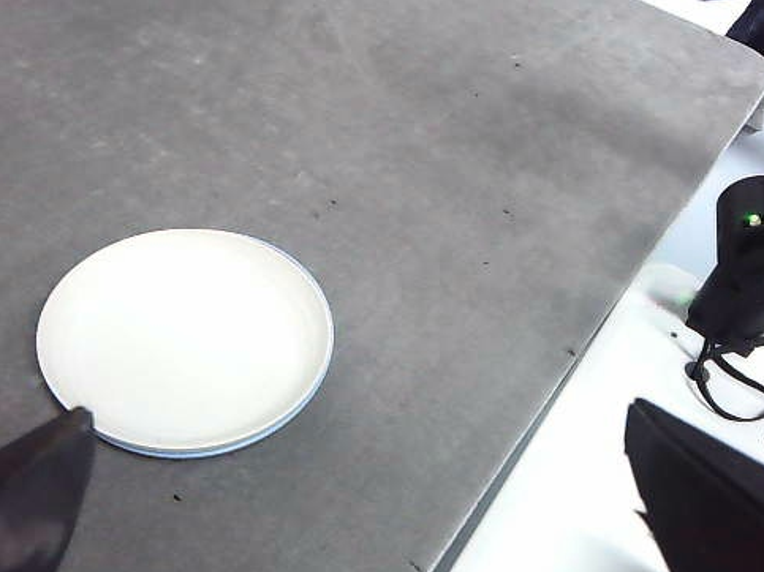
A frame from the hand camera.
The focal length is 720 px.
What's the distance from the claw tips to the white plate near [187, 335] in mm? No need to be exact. 445
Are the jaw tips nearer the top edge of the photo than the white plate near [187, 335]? no
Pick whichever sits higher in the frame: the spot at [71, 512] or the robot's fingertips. the robot's fingertips
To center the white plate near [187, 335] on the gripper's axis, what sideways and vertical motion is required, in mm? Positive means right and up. -135, -181
